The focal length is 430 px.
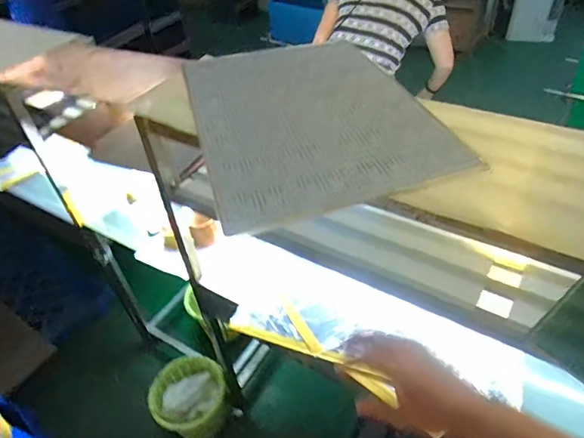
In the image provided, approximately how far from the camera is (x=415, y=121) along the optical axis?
0.758 metres

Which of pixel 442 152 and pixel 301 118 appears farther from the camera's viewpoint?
pixel 301 118

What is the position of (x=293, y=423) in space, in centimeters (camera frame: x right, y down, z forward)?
(0.6, 79.0, 167.5)

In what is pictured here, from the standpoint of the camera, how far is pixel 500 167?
679 millimetres

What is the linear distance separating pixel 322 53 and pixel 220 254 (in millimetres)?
594

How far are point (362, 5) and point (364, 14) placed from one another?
0.113 ft

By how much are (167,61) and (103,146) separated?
32.2 cm

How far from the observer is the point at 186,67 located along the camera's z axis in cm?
99.9

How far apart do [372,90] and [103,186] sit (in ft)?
3.170

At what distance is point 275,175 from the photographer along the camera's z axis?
0.688m

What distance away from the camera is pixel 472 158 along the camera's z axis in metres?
0.666

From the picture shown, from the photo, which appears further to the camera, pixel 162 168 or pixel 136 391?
pixel 136 391

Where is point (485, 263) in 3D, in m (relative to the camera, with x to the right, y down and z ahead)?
(0.351, 0.080, 0.786)

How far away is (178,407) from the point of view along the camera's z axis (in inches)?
60.27

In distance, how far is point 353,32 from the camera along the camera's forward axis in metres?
1.714

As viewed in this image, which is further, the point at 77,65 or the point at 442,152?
the point at 77,65

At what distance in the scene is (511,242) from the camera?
1.859 feet

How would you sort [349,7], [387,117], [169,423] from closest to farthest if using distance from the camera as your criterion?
[387,117] < [169,423] < [349,7]

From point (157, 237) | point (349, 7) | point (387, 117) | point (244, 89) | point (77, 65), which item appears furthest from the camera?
point (349, 7)

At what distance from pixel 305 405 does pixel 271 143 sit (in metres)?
1.269

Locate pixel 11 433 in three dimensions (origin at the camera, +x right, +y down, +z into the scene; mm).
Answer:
(-871, 667, 1346)

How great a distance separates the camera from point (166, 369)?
5.336 ft

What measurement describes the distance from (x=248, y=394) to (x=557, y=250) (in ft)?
4.753
